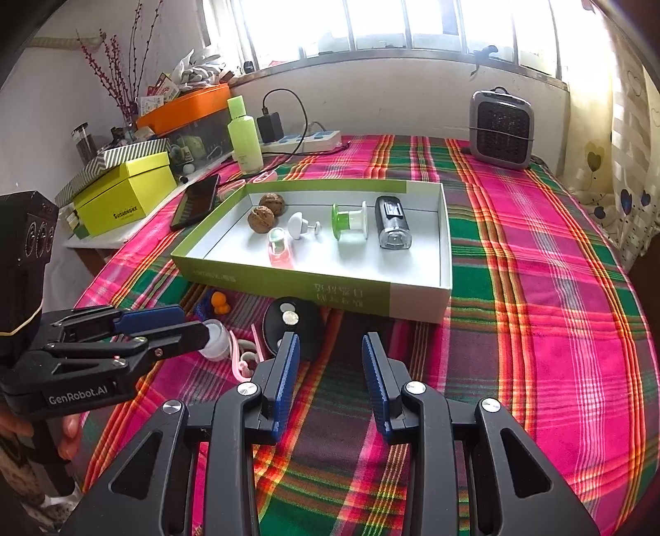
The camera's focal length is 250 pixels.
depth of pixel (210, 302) 19.3 centimeters
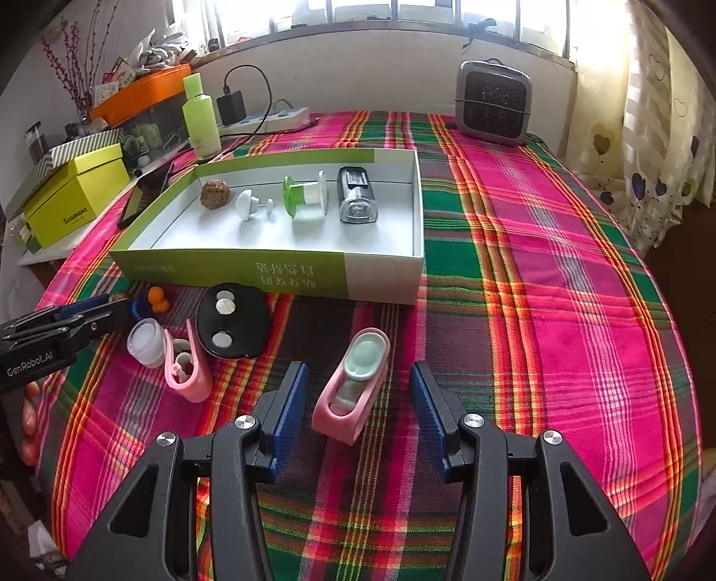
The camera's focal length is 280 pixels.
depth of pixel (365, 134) 35.5 centimeters
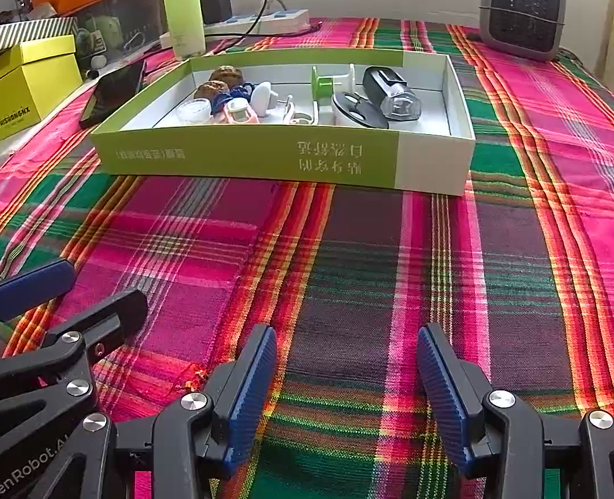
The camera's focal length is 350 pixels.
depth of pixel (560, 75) 31.8 centimeters
